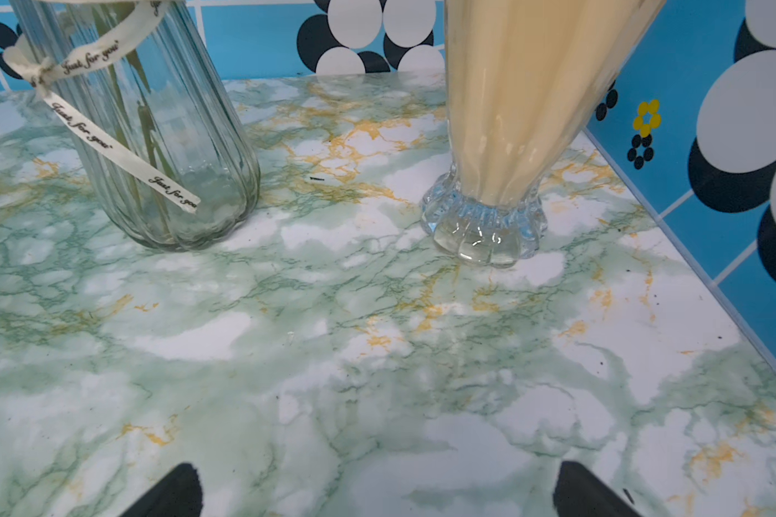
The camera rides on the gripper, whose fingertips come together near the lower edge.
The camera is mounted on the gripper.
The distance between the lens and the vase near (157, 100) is 19.1 centimetres.
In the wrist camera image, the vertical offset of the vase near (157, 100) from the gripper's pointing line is 7.6 centimetres up.
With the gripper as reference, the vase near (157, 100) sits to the left.
